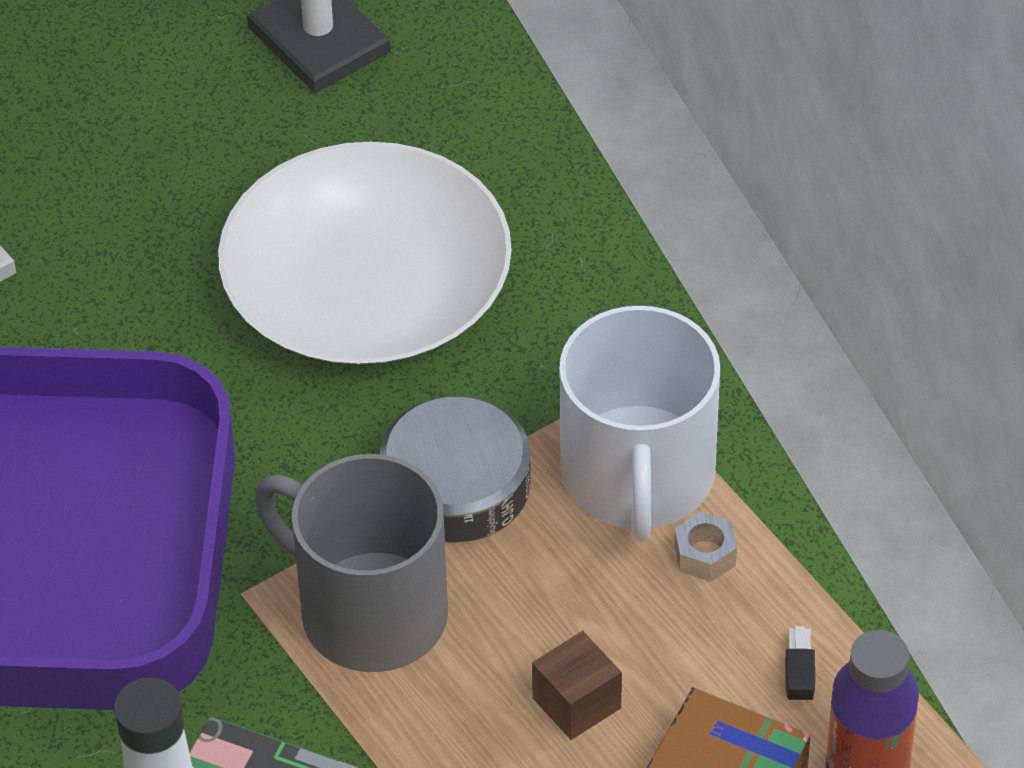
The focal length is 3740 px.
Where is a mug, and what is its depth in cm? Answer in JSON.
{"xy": [363, 535], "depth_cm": 208.7}
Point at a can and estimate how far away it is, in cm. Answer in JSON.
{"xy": [466, 461], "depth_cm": 210.2}
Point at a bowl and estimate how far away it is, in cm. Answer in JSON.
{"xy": [364, 252], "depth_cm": 224.4}
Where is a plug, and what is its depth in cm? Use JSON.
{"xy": [800, 665], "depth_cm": 204.0}
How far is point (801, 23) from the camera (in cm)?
289.5
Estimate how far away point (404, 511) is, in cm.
206.4
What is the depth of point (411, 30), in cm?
236.5
